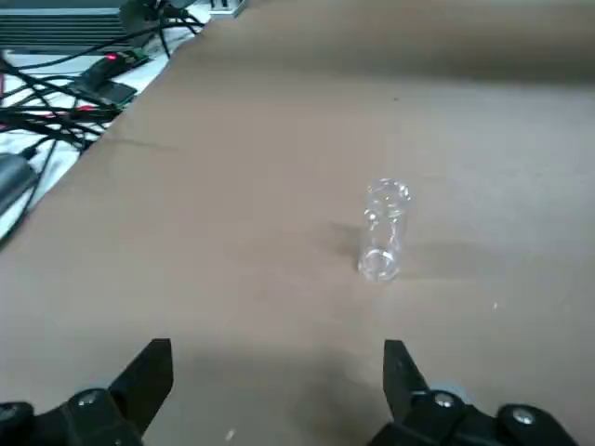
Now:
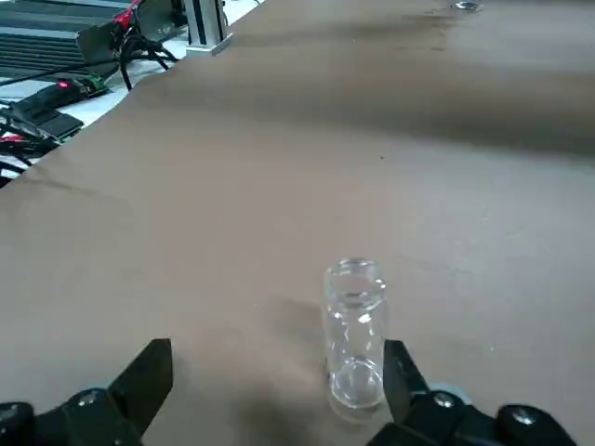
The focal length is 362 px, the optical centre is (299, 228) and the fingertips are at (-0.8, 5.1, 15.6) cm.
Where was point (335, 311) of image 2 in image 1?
[371, 213]
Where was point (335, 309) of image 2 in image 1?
[371, 212]
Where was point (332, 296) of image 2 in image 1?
[370, 203]
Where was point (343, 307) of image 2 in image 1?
[377, 210]
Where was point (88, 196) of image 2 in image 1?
[159, 149]
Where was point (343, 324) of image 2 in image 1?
[375, 223]
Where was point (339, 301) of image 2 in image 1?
[375, 207]
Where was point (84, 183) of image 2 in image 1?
[152, 139]
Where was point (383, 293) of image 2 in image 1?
[407, 205]
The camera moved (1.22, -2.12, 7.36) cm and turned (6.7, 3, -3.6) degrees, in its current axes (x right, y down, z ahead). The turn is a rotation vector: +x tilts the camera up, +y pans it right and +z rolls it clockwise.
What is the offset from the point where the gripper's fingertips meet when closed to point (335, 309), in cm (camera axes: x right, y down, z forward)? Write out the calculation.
Match in image 1: (371, 212)
Lens distortion: small
With the camera's turn undone = (371, 212) rotated by (-6.7, -3, 3.6) degrees = (351, 258)
Parallax in y = 258 - 309 = -51 px
Pixels from centre = 258 - 228 = 30 px
Depth = (focal length · move down - pixels from centre · move ahead) / parallax = (362 · (-2.12) - 30 · 7.36) / (-51) = (-767.44 - 220.8) / (-51) = -988.24 / (-51) = 19.4 cm
Right of the camera = (x - centre x) · depth / focal length = (335 - 299) · 19.4 / 362 = 1.9 cm
Down from the camera = (y - centre y) · depth / focal length = (309 - 228) · 19.4 / 362 = 4.3 cm
From the fingertips = (right, down, depth) - fingertips = (1.9, 4.3, 19.4) - (-0.8, 5.1, 15.6) = (2.7, -0.8, 3.8) cm
Would closing now pinch that exact spot? no
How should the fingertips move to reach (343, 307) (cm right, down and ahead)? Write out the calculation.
Match in image 1: (377, 210)
Lens distortion: small
With the camera's turn undone = (377, 210) rotated by (-6.7, -3, 3.6) degrees = (357, 257)
Parallax in y = 257 - 307 = -50 px
Pixels from centre = 257 - 228 = 29 px
Depth = (focal length · move down - pixels from centre · move ahead) / parallax = (362 · (-2.12) - 29 · 7.36) / (-50) = (-767.44 - 213.44) / (-50) = -980.88 / (-50) = 19.6 cm
Right of the camera = (x - centre x) · depth / focal length = (343 - 299) · 19.6 / 362 = 2.4 cm
Down from the camera = (y - centre y) · depth / focal length = (307 - 228) · 19.6 / 362 = 4.3 cm
From the fingertips = (right, down, depth) - fingertips = (2.4, 4.3, 19.6) - (-0.8, 5.1, 15.6) = (3.2, -0.8, 4.0) cm
Would closing now pinch that exact spot? no
